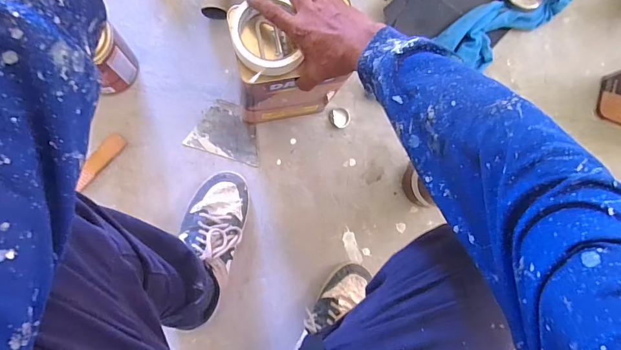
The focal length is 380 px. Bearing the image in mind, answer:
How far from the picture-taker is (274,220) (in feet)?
2.458

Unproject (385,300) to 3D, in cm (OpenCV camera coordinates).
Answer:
(8.1, 13.5, 40.9)

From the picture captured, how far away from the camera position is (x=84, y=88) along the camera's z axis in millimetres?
205

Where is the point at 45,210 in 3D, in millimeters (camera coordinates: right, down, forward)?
(-148, 20, 212)

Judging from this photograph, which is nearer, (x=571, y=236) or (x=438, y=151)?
(x=571, y=236)

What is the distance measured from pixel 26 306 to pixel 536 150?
335 millimetres

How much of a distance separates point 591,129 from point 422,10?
1.612 ft

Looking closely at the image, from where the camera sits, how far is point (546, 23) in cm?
85.4

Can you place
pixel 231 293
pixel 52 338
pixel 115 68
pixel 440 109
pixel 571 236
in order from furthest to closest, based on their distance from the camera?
pixel 231 293 > pixel 115 68 > pixel 440 109 > pixel 52 338 > pixel 571 236

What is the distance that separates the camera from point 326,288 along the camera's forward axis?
2.349 feet

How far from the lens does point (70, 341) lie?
27.8 centimetres

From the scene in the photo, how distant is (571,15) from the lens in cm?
87.8

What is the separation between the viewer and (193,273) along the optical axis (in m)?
0.543

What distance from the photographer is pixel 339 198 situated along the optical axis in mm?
770

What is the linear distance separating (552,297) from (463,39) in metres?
0.711

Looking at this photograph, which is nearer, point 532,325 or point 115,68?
point 532,325

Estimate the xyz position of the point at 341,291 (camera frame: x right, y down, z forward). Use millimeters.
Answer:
(56, 214, 697)

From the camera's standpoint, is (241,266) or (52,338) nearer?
(52,338)

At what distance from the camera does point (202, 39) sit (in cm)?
75.2

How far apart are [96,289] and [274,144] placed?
49.4cm

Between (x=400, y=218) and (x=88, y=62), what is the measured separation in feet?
2.208

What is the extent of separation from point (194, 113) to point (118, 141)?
0.496ft

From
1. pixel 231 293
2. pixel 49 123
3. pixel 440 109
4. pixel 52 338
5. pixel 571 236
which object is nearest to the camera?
pixel 49 123
